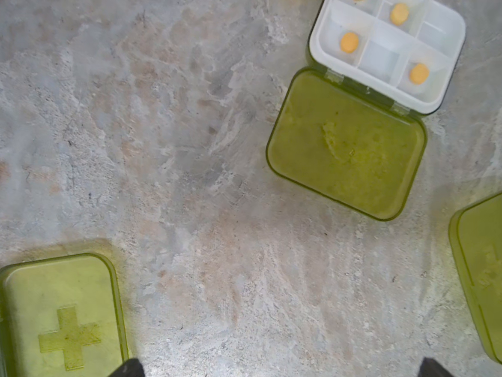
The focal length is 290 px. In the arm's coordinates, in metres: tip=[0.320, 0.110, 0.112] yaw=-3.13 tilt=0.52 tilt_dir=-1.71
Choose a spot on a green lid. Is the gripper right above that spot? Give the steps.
Green lid: at (500, 260)
Where the gripper would land: (265, 295)
Error right in the image ≈ 0.172 m
Error up in the image ≈ 0.021 m
Image right, in the arm's axes = (cos(yaw), sin(yaw)) = (cos(-3.13), sin(-3.13)) = (-1.000, -0.012)
Image up, in the arm's axes = (-sin(yaw), cos(yaw)) = (0.012, -1.000)
Move = error right × image right + error up × image up = 0.172 × (-1.000, -0.012) + 0.021 × (0.012, -1.000) = (-0.172, -0.023) m
Target = tip + move = (0.320, 0.110) + (-0.172, -0.023) = (0.148, 0.087) m
Length of the move = √((-0.172)² + (-0.023)²) = 0.174 m
Lined up (within 0.02 m)? 0.174 ≥ 0.02, so no
